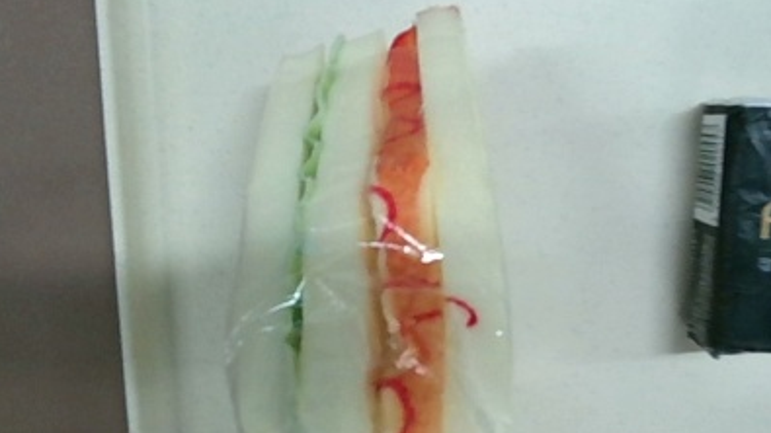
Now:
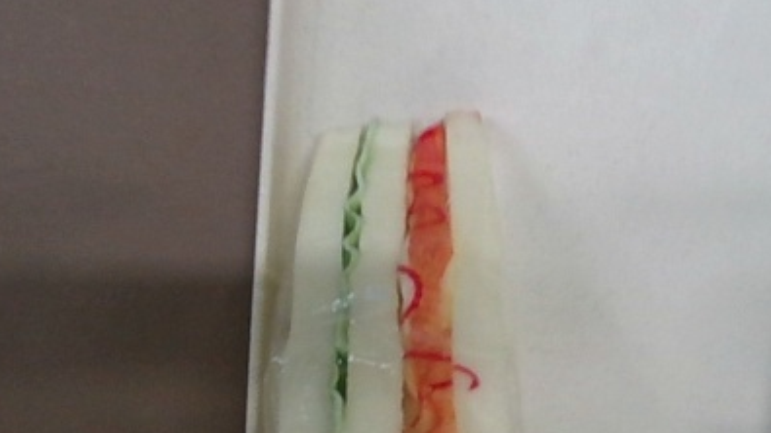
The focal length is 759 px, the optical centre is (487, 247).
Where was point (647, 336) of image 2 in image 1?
[528, 190]
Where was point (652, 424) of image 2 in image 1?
[544, 279]
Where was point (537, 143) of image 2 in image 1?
out of view
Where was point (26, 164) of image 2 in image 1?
out of view
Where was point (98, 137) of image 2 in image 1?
out of view
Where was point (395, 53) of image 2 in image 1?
out of view
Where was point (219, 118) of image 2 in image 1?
out of view
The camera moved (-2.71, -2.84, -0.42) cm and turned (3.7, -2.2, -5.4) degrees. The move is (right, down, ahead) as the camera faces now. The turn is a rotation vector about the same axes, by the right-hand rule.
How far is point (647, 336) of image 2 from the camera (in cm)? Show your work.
Same point in image 1: (528, 190)
Lens distortion: small
Without the rotation = (528, 190) rotated by (-3.7, 2.2, 5.4) degrees = (560, 244)
Parallax in y = 244 − 336 = -92 px
Pixels from centre = 244 − 247 = -3 px
Depth = (focal length × move down − pixels from centre × move ahead) / parallax = (759 × (-2.84) − (-3) × (-0.42)) / (-92) = (-2155.56 − 1.26) / (-92) = -2156.82 / (-92) = 23.4 cm
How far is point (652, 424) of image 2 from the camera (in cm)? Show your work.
Same point in image 1: (544, 279)
Lens distortion: small
Without the rotation = (544, 279) rotated by (-3.7, 2.2, 5.4) degrees = (568, 335)
Parallax in y = 335 − 424 = -89 px
Pixels from centre = 335 − 247 = 88 px
Depth = (focal length × move down − pixels from centre × move ahead) / parallax = (759 × (-2.84) − 88 × (-0.42)) / (-89) = (-2155.56 − (-36.96)) / (-89) = -2118.6 / (-89) = 23.8 cm
